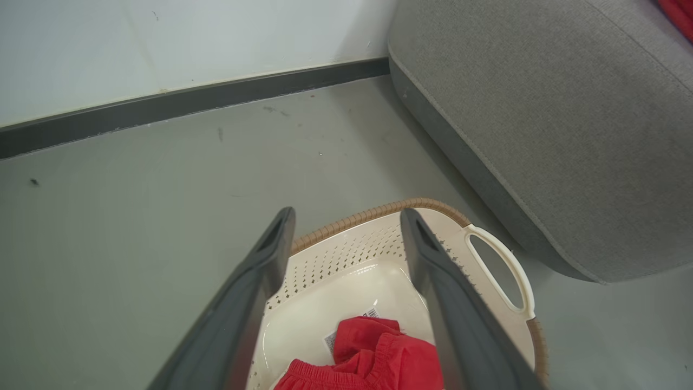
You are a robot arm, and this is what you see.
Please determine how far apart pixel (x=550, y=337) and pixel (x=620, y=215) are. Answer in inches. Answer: 10.5 inches
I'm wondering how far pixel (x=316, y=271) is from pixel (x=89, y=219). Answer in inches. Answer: 13.5 inches
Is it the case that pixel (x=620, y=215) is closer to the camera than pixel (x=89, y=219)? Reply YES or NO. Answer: YES
